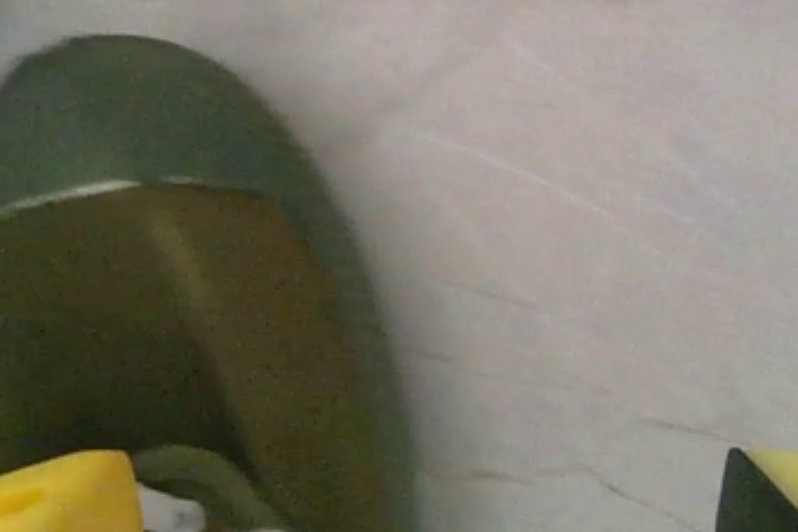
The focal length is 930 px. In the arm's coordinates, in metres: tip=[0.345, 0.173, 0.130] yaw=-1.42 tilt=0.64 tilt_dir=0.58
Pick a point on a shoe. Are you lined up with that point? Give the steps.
Shoe: at (168, 300)
Going straight down, the gripper lands at: (585, 366)
Offset right in the picture ≈ -0.080 m
Offset up in the picture ≈ 0.016 m
Picture right, in the arm's axes = (cos(yaw), sin(yaw)) = (cos(-1.42), sin(-1.42)) = (0.150, -0.989)
Picture up, in the arm's axes = (-sin(yaw), cos(yaw)) = (0.989, 0.150)
Move = offset right * picture right + offset up * picture up = -0.080 * (0.150, -0.989) + 0.016 * (0.989, 0.150) = (0.004, 0.082) m
Goal = tip + move = (0.345, 0.173) + (0.004, 0.082) = (0.349, 0.255) m
Distance to move = sqrt(0.004^2 + 0.082^2) = 0.082 m
Lined up (within 0.02 m)? 0.082 >= 0.02, so no
